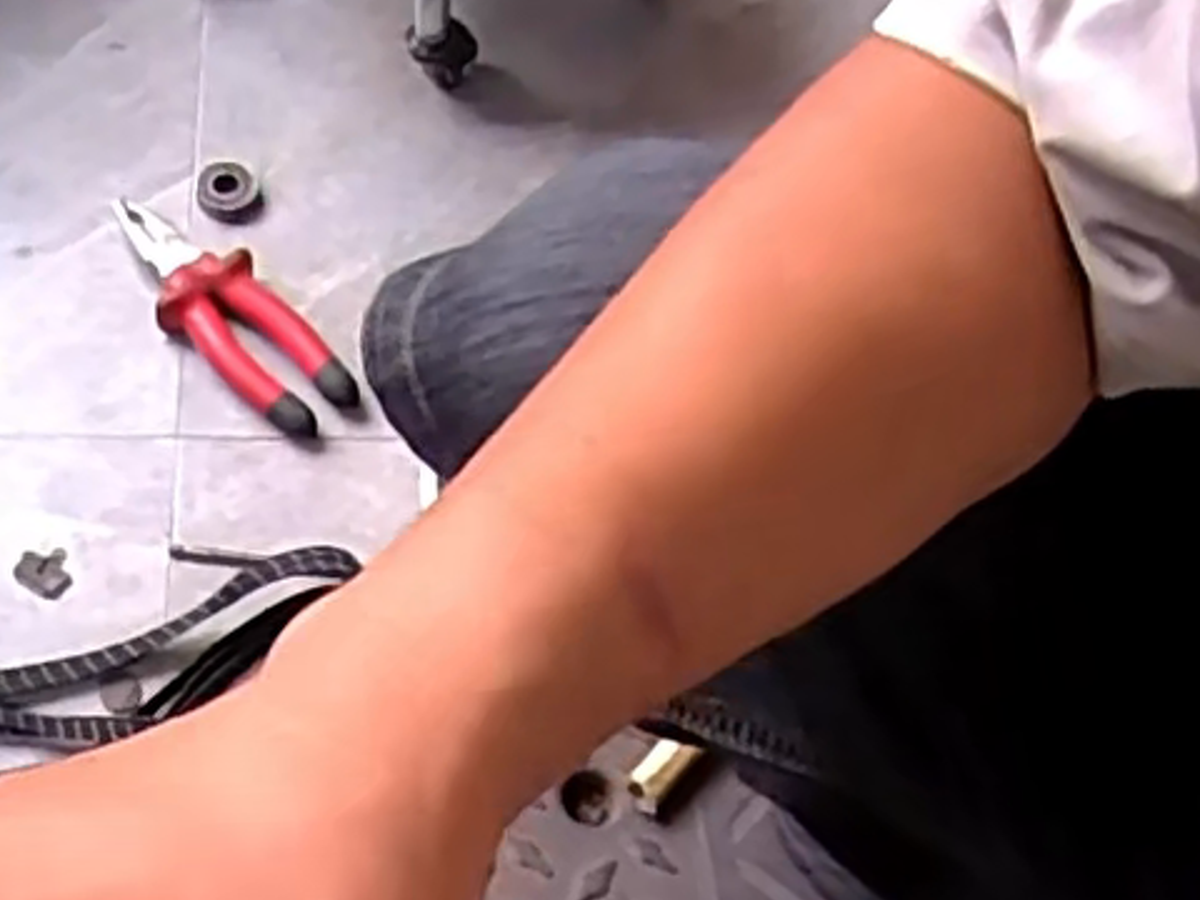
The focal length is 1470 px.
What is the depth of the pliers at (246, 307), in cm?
87.7
